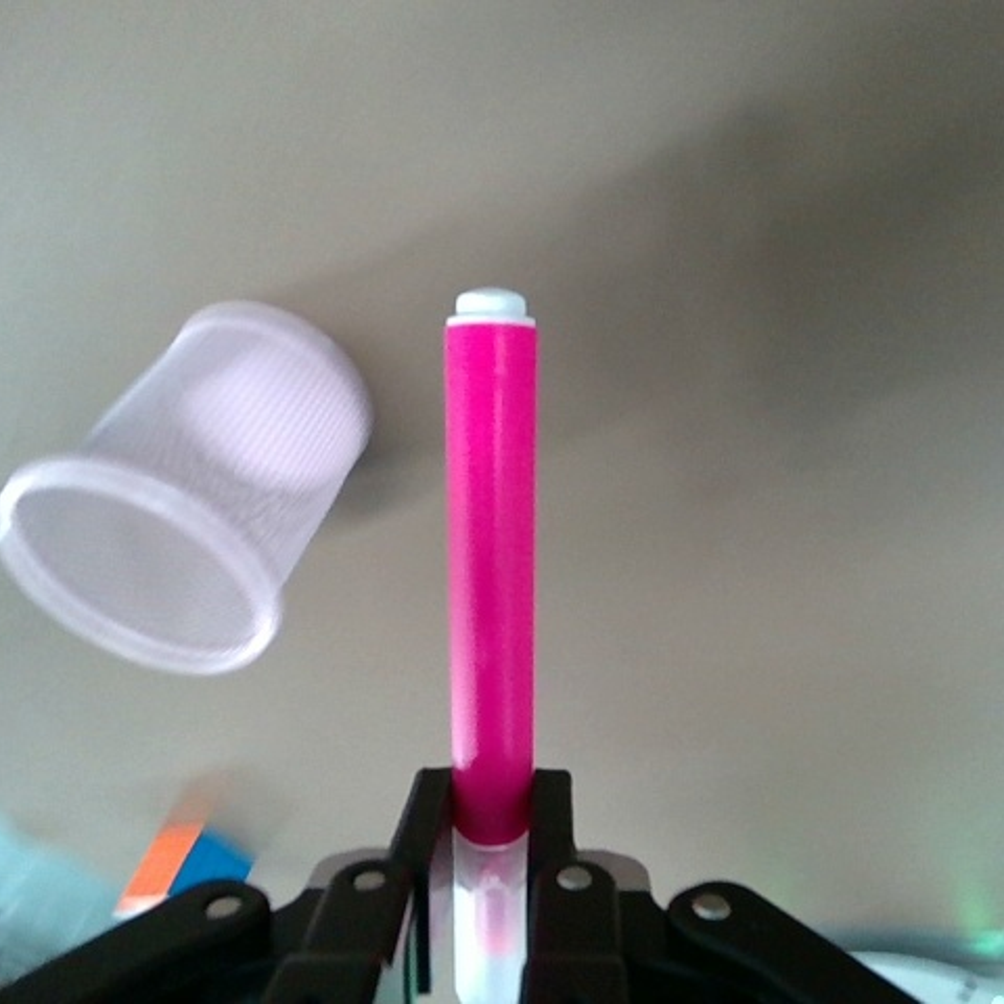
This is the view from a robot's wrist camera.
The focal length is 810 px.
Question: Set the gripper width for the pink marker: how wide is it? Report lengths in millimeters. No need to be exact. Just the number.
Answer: 14

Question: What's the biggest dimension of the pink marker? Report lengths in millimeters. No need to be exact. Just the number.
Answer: 97

